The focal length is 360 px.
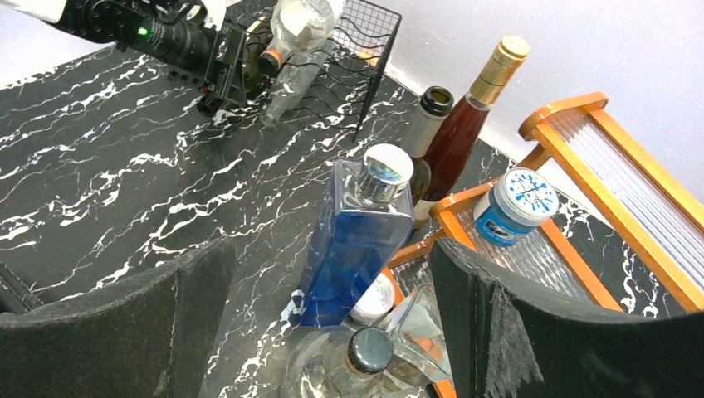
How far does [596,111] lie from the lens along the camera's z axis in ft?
1.173

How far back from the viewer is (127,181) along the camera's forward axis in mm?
522

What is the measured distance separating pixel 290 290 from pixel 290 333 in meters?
0.057

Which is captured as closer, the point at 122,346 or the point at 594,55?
the point at 122,346

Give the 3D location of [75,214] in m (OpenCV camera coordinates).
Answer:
(-0.373, 0.016, 0.479)

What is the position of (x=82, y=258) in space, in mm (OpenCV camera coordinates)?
(-343, 71, 452)

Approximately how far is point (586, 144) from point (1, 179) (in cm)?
70.8

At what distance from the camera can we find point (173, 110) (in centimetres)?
60.7

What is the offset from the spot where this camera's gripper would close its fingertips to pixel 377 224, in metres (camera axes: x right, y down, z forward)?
(0.025, -0.002, 0.109)

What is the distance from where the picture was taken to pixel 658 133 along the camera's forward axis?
0.586 meters

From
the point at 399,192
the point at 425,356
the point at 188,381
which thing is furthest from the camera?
the point at 425,356

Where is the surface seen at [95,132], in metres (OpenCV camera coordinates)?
(-0.398, -0.110, 0.552)

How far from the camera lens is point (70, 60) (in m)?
0.616

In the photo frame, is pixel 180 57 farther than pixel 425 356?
Yes

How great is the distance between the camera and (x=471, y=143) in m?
0.424

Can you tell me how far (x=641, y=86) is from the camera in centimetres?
56.4

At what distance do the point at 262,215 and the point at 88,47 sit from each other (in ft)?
1.508

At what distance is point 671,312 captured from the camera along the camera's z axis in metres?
0.616

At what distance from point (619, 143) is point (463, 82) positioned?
1.418ft

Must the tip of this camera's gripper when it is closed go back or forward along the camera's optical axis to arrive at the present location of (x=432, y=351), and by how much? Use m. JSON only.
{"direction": "forward", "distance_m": 0.147}

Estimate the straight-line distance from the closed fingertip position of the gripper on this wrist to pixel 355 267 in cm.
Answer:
16.7

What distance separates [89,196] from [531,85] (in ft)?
2.443

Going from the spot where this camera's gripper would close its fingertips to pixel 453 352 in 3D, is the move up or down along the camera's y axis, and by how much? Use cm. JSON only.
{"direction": "down", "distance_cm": 3.3}

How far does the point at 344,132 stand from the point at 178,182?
0.296m

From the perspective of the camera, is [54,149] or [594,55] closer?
[54,149]

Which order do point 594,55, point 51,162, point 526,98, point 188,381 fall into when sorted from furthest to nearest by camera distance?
point 526,98
point 594,55
point 51,162
point 188,381

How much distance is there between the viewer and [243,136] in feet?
2.009
